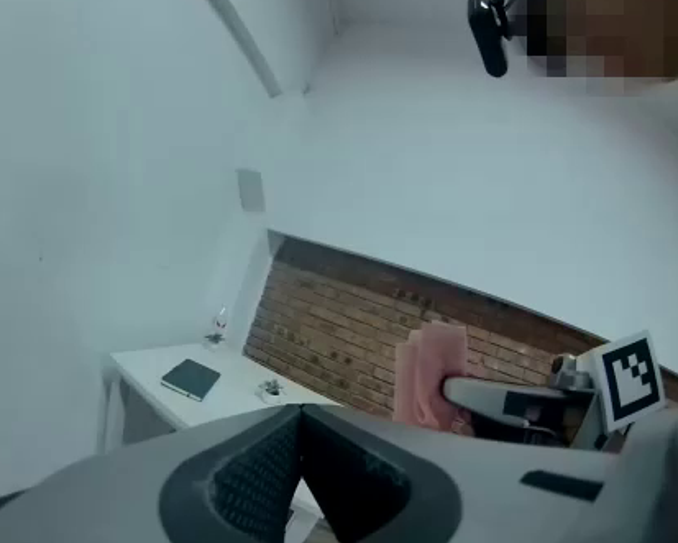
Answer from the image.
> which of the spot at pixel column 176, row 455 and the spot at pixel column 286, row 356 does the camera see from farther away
The spot at pixel column 286, row 356 is further away.
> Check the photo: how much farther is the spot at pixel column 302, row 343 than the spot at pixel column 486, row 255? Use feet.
0.8 feet farther.
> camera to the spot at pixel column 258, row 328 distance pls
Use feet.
Close to 4.3 feet.
